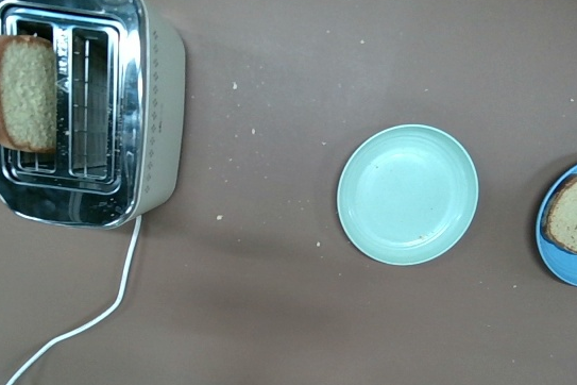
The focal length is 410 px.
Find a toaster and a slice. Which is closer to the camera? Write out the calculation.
Toaster: at (112, 167), depth ≈ 41.2 cm
Slice: at (17, 68), depth ≈ 36.7 cm
Compare the depths: 36.7 < 41.2
Answer: slice
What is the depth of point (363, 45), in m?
0.548
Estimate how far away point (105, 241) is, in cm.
61.6
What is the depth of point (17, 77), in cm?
36.8
